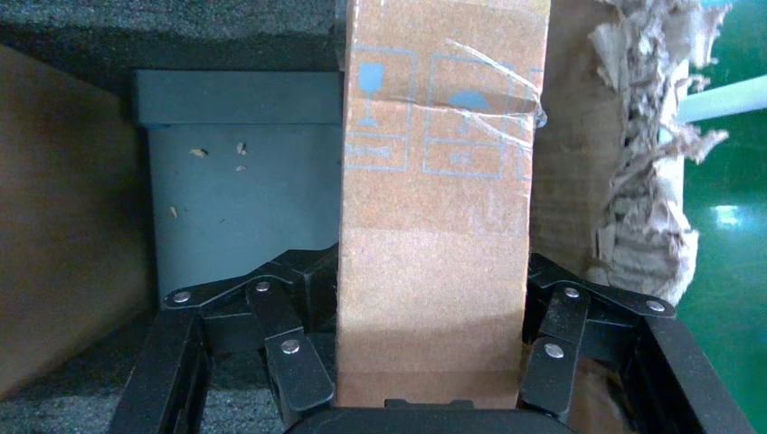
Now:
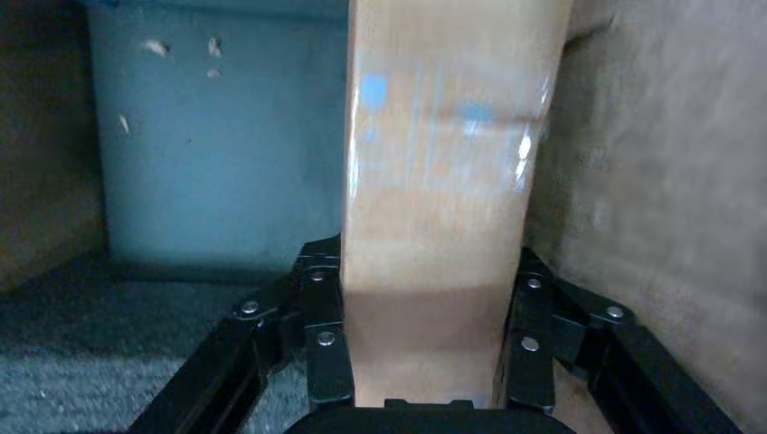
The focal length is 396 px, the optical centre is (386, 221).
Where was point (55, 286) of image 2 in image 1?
[119, 344]
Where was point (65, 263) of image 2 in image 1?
[125, 325]
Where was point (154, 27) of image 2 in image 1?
[196, 139]
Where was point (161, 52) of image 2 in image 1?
[201, 156]
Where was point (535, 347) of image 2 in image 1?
on the gripper
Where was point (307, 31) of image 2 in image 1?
[312, 131]
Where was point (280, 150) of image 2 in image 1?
[295, 223]
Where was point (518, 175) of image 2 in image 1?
moved
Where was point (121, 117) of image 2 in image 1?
[171, 207]
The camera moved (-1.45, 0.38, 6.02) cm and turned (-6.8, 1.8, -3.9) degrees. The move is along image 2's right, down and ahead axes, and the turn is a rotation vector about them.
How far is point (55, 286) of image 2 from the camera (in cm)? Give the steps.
In image 1: (119, 344)
Lens distortion: small
With the camera's turn undone = (119, 344) rotated by (6.8, -1.8, 3.9) degrees = (102, 278)
Shift in x = 102 - 55 = 47 px
Pixels from centre = 102 - 386 = -284 px
Depth = (focal length * move right - pixels from centre * move ahead) / shift = (396 * (-1.45) - (-284) * 6.02) / 47 = (-574.2 - (-1709.68)) / 47 = 1135.48 / 47 = 24.2 cm
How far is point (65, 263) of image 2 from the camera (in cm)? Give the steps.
In image 1: (125, 325)
Lens distortion: small
With the camera's turn undone = (125, 325) rotated by (6.8, -1.8, 3.9) degrees = (108, 260)
Shift in x = 108 - 65 = 43 px
Pixels from centre = 108 - 386 = -278 px
Depth = (focal length * move right - pixels from centre * move ahead) / shift = (396 * (-1.45) - (-278) * 6.02) / 43 = (-574.2 - (-1673.56)) / 43 = 1099.36 / 43 = 25.6 cm
